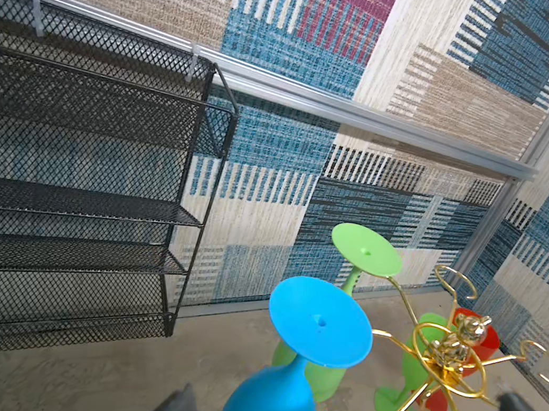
**Find the real distance, not the image one, between pixel (454, 40) and pixel (264, 167).
Options: 23 cm | 38 cm | 61 cm | 100 cm**
38 cm

**Find the real distance, not the image one, between pixel (85, 263) and pixel (419, 178).
Options: 32 cm | 59 cm**
59 cm

**Find the real distance, not the image one, between pixel (46, 408) and pixel (149, 285).
Options: 10 cm | 27 cm | 44 cm | 16 cm**
16 cm

**How much distance separates the camera from pixel (419, 178)?
Options: 72 cm | 40 cm | 127 cm | 23 cm**
72 cm

**I'm trying to tell which is farther from the camera, pixel (264, 167) or pixel (85, 263).
Options: pixel (264, 167) | pixel (85, 263)**
pixel (264, 167)

**What's the depth to pixel (149, 285)?
Options: 33 cm | 55 cm**
55 cm

**Need depth of pixel (387, 121) from the camera.
Options: 112 cm | 54 cm**
54 cm

**Relative to the camera, is pixel (454, 40) nearer than pixel (46, 408)?
Options: No | Yes**
No

